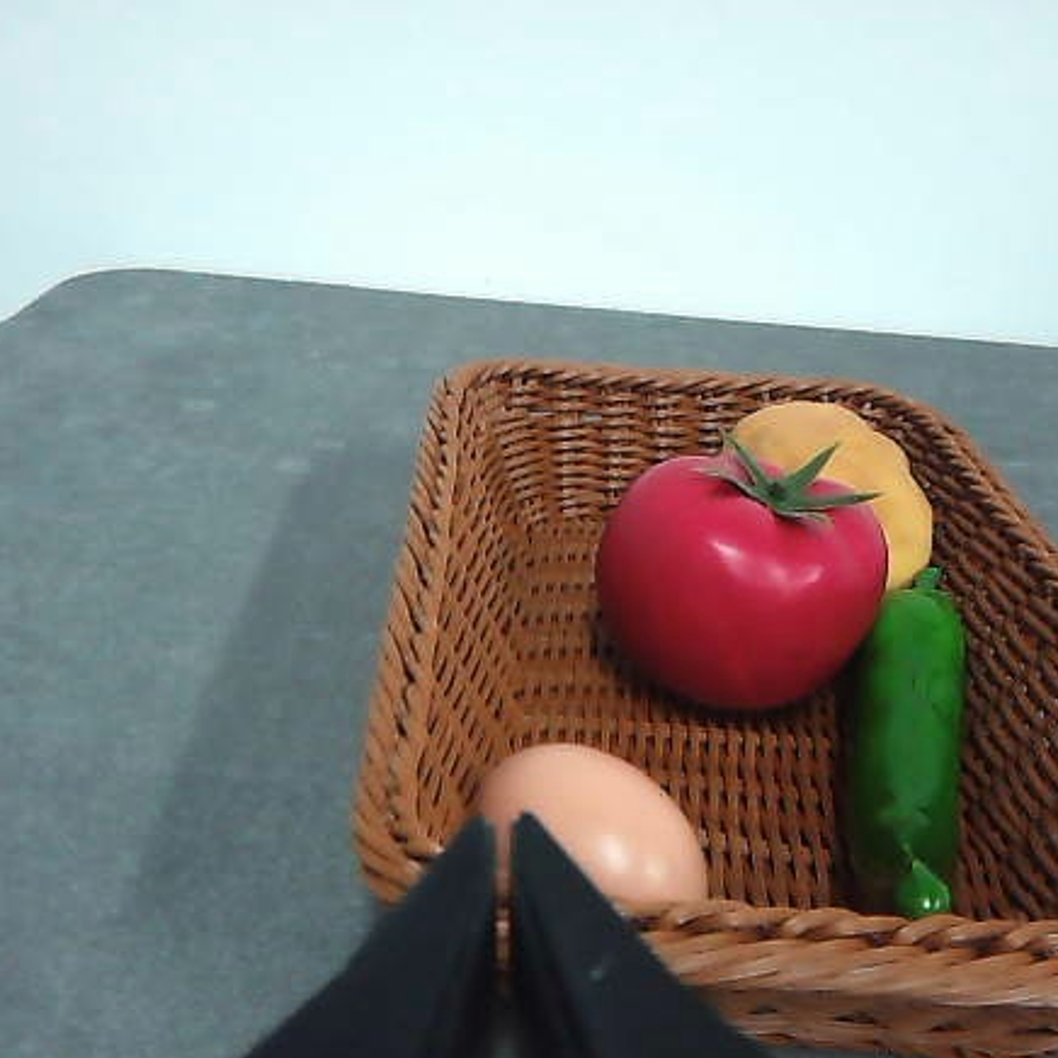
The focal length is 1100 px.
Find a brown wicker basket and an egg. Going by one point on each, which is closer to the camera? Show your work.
Brown wicker basket: at (438, 610), depth ≈ 28.2 cm
Egg: at (595, 821), depth ≈ 23.8 cm
Compare the depths: 23.8 < 28.2
Closer: egg
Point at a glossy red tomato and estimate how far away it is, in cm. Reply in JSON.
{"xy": [743, 583], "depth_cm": 29.5}
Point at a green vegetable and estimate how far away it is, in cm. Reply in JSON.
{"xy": [908, 729], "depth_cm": 29.5}
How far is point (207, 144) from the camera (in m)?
0.659
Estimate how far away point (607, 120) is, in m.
0.644
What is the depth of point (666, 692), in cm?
34.4
